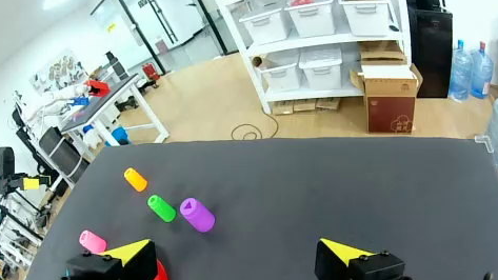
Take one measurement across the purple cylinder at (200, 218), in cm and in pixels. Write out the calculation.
Real size ≈ 6.3 cm
Opposite edges: (183, 201), (211, 229)
Apparent size = √((211 − 183)² + (229 − 201)²) = 40 px
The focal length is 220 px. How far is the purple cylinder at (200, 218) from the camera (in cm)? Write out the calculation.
Distance = focal length × real size ÷ apparent size = 220 × 6.3 ÷ 40 = 34.6 cm
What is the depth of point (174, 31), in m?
3.698
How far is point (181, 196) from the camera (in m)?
0.432
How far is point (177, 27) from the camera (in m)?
3.648
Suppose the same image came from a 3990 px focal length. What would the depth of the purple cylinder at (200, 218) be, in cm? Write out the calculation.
Distance = focal length × real size ÷ apparent size = 3990 × 6.3 ÷ 40 = 628.4 cm
